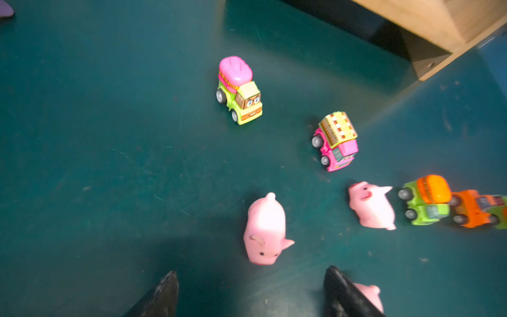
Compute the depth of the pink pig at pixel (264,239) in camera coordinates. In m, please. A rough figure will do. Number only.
0.12
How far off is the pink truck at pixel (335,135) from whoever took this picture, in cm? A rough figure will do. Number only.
17
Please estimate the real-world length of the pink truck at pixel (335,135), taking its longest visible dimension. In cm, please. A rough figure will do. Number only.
5
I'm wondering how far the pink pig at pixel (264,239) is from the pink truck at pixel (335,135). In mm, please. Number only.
117
